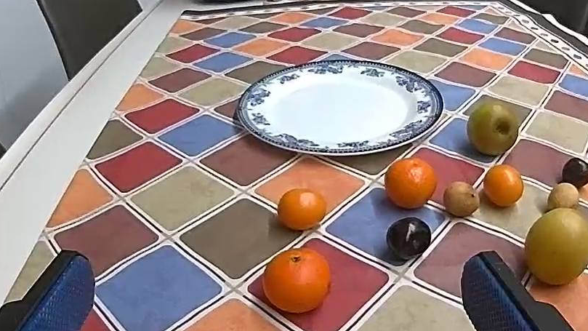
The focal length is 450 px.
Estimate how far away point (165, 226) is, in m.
0.337
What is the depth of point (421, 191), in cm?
31.5
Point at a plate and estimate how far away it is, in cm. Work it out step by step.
Pixel: (325, 108)
Endpoints: (238, 106), (442, 106)
Size in pixels = 442 − 238 = 204 px
True size ≈ 21.7 cm
Depth = focal length × true size ÷ size in pixels = 450 × 21.7 ÷ 204 = 47.9 cm
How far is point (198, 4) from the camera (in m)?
1.009
